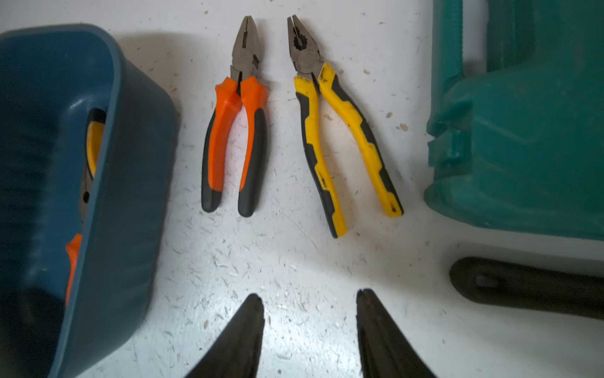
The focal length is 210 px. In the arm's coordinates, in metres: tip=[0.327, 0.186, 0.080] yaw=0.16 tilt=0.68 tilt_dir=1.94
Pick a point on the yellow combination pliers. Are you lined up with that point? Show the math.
Yellow combination pliers: at (315, 79)
Spot straight below the gripper: (328, 276)
Error right in the image ≈ -0.007 m
Error up in the image ≈ 0.147 m
Image right, in the arm's axes = (cos(yaw), sin(yaw)) = (cos(0.16), sin(0.16)) = (0.987, 0.159)
Image up, in the arm's axes = (-sin(yaw), cos(yaw)) = (-0.159, 0.987)
Move = error right × image right + error up × image up = -0.007 × (0.987, 0.159) + 0.147 × (-0.159, 0.987) = (-0.030, 0.144) m
Target = tip + move = (0.327, 0.186) + (-0.030, 0.144) = (0.297, 0.330) m
Length of the move = √((-0.030)² + 0.144²) = 0.147 m
Lined up (within 0.02 m)? 0.147 ≥ 0.02, so no
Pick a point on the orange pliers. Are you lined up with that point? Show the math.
Orange pliers: at (240, 89)
Spot straight below the gripper: (328, 276)
Error right in the image ≈ -0.074 m
Error up in the image ≈ 0.145 m
Image right, in the arm's axes = (cos(yaw), sin(yaw)) = (cos(0.16), sin(0.16)) = (0.987, 0.159)
Image up, in the arm's axes = (-sin(yaw), cos(yaw)) = (-0.159, 0.987)
Move = error right × image right + error up × image up = -0.074 × (0.987, 0.159) + 0.145 × (-0.159, 0.987) = (-0.096, 0.131) m
Target = tip + move = (0.327, 0.186) + (-0.096, 0.131) = (0.231, 0.317) m
Length of the move = √((-0.096)² + 0.131²) = 0.162 m
Lined up (within 0.02 m)? 0.162 ≥ 0.02, so no
